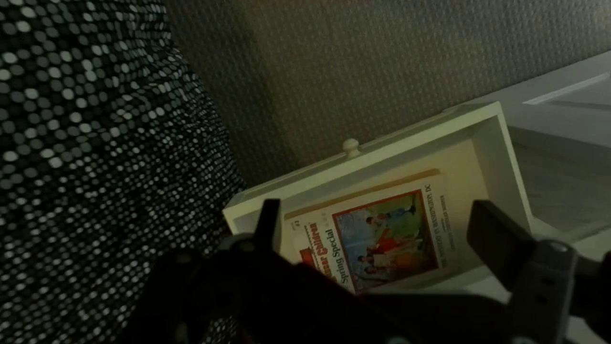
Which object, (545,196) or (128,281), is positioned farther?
(545,196)

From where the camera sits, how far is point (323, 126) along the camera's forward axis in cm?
96.7

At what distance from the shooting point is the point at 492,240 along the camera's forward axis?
0.141 m

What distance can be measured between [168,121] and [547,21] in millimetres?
1032

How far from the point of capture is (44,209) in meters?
0.271

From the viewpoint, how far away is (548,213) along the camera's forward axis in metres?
0.551

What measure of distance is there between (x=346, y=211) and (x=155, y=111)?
242 millimetres

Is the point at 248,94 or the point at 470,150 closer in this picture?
the point at 470,150

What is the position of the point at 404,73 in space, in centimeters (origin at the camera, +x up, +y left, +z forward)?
(26.7, -26.0, 94.0)

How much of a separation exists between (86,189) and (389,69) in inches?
31.97

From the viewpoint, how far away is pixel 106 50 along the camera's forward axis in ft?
1.037

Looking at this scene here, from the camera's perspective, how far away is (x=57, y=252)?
27.7 centimetres

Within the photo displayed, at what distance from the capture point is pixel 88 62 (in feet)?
0.981

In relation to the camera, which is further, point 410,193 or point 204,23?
point 204,23

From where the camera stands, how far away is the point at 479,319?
8.7 centimetres

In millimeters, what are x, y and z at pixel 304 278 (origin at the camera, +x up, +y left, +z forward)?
(-28, 1, 92)

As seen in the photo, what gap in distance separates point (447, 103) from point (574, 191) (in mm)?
482

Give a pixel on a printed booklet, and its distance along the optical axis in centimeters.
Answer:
(382, 238), 44.1 centimeters

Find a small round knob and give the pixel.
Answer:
(351, 147)

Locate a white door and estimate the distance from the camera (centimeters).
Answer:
[563, 96], 75.4 centimeters
